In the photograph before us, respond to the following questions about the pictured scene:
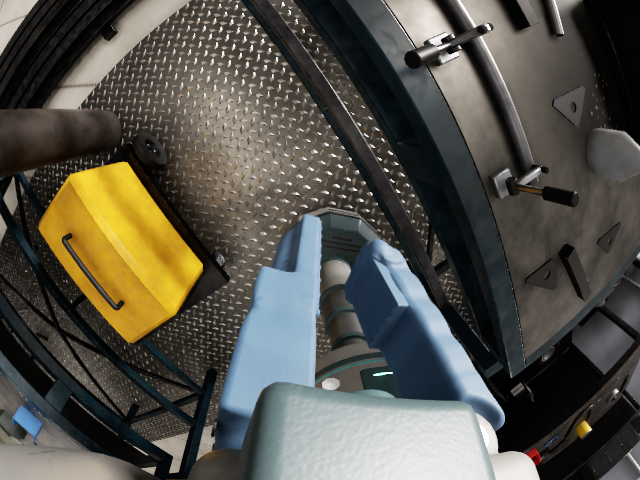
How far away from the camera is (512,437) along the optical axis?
152.9 centimetres

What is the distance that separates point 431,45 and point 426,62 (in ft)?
0.105

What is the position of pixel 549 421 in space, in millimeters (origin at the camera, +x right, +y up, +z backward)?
(1812, -1433, -1413)

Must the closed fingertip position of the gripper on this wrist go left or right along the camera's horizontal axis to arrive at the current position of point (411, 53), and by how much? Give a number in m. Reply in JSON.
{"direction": "right", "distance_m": 0.092}

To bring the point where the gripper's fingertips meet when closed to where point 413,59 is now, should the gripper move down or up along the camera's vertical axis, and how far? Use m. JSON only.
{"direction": "up", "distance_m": 0.180}

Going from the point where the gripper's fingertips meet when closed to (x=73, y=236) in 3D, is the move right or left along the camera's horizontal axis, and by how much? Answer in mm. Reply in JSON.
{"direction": "left", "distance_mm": 829}

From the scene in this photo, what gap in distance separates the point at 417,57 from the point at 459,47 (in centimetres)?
11.3

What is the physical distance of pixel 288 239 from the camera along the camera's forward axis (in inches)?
5.14

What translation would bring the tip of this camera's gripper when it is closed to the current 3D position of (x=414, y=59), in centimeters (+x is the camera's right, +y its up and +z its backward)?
(9.6, 18.0, -8.1)

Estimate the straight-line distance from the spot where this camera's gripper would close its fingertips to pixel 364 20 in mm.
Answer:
330

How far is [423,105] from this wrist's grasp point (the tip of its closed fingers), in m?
0.301

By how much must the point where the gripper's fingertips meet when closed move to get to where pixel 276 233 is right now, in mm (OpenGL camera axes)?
(-208, 34, -1231)

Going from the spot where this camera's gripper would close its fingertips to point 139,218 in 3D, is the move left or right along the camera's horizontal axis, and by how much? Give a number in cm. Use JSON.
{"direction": "left", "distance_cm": 66.3}

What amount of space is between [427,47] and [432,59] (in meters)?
0.014

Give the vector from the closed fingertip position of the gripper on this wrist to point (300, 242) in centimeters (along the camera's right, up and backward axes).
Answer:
(-0.5, 0.2, 3.4)

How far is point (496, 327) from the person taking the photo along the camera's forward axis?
527 millimetres

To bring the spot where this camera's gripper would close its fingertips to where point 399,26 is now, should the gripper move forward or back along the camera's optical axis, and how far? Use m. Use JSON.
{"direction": "forward", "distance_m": 0.149}

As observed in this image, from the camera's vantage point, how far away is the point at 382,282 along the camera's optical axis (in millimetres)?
117

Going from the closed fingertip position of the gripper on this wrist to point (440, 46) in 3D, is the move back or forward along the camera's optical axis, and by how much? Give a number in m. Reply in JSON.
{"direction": "forward", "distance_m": 0.107}

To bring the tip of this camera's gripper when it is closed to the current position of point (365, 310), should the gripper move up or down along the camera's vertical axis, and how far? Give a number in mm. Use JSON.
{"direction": "down", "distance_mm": 29}
